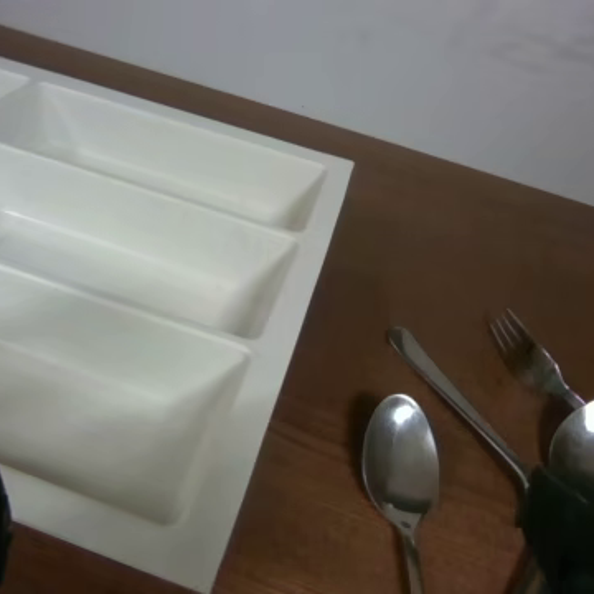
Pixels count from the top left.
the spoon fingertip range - 18.1 cm
